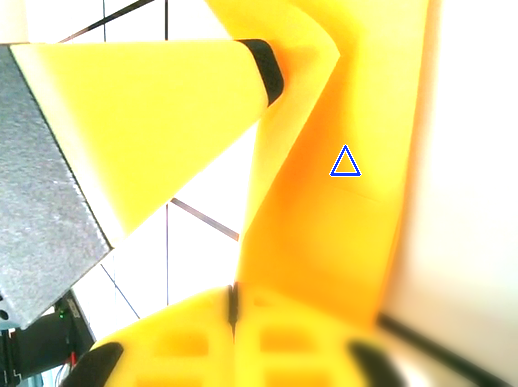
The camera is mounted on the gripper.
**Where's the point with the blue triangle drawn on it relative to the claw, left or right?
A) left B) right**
B) right

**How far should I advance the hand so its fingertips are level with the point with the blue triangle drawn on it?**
1.4 cm

